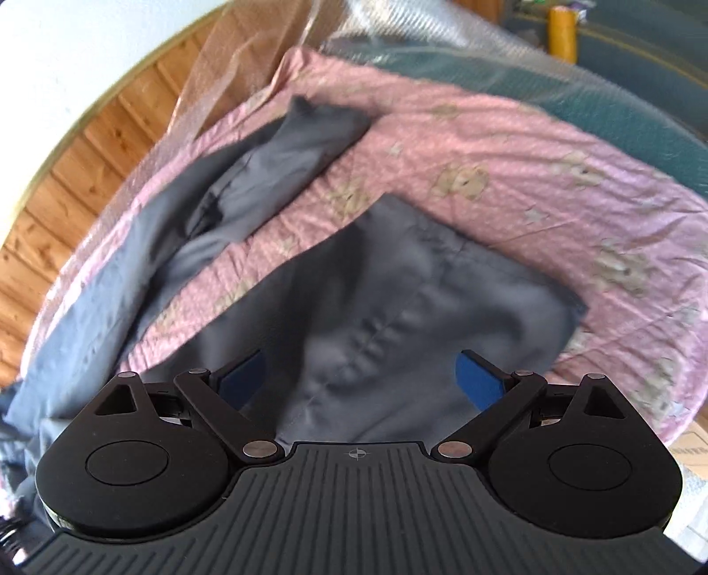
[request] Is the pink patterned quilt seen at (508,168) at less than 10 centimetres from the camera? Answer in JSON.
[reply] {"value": false}
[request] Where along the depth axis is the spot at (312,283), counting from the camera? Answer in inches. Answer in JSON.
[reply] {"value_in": 12}
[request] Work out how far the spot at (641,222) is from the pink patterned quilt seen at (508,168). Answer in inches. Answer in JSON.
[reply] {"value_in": 6}
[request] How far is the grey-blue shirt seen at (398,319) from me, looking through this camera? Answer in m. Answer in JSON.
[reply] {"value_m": 0.26}
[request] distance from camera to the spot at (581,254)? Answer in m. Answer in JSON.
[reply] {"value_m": 0.23}
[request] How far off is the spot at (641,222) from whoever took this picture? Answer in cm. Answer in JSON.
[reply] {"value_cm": 22}
